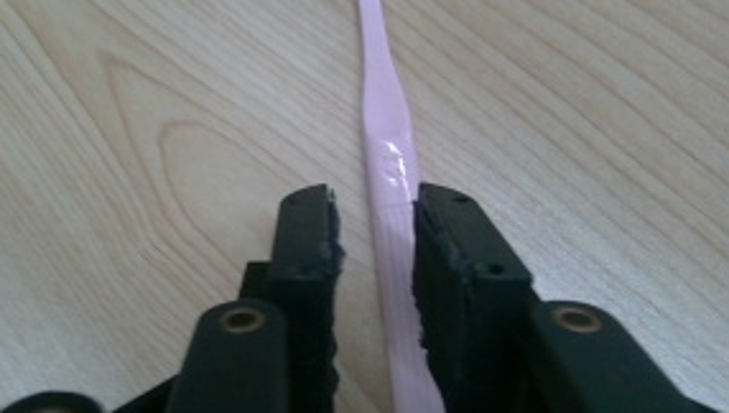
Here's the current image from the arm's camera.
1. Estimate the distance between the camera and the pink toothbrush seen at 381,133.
14.3 centimetres
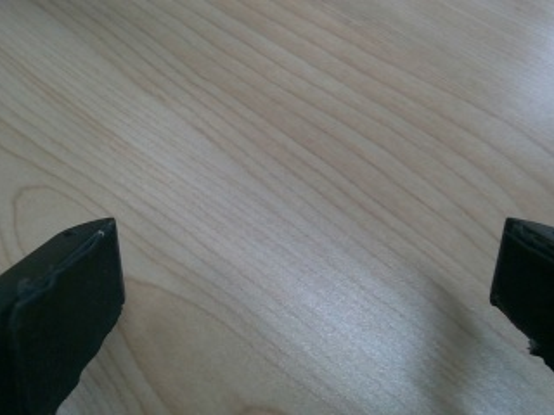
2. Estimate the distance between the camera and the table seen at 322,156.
13.2 centimetres
